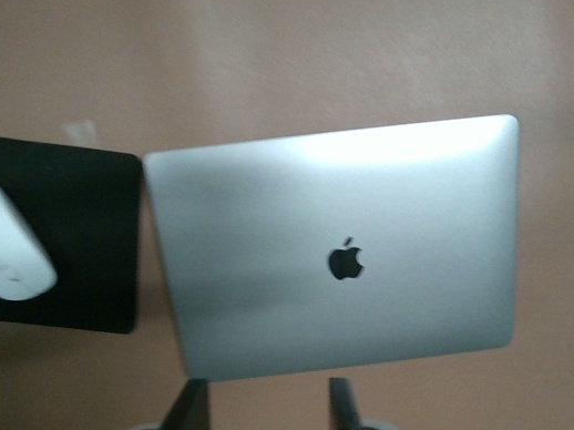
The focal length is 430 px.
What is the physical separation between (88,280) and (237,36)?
0.24m

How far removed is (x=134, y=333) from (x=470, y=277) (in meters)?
0.30

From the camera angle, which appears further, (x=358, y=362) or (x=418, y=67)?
(x=358, y=362)

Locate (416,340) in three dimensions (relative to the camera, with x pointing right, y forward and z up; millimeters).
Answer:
(119, 387, -116)

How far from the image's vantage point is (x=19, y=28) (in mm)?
331

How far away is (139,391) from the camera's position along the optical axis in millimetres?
397

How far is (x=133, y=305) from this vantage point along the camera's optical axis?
1.241 ft

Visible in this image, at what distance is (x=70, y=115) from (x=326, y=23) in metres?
0.21

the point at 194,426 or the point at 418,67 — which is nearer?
the point at 194,426

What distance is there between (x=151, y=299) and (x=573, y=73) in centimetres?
40.1

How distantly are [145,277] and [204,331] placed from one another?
0.07m

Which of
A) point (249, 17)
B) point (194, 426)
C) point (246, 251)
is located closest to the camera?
point (194, 426)

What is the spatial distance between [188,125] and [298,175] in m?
0.10

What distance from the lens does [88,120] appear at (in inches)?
13.61

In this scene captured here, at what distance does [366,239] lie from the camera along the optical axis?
0.36 m

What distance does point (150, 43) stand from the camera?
0.34 metres

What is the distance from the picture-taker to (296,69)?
342mm

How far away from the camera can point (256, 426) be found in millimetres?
408

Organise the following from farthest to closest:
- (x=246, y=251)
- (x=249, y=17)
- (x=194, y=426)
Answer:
(x=246, y=251)
(x=249, y=17)
(x=194, y=426)

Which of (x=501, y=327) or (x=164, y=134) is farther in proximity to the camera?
(x=501, y=327)

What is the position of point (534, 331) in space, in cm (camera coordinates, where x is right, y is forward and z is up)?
(23.4, 39.3, -11.0)

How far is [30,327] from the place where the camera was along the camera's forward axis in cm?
38.1

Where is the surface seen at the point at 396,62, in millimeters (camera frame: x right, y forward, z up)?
(86, 342, 120)
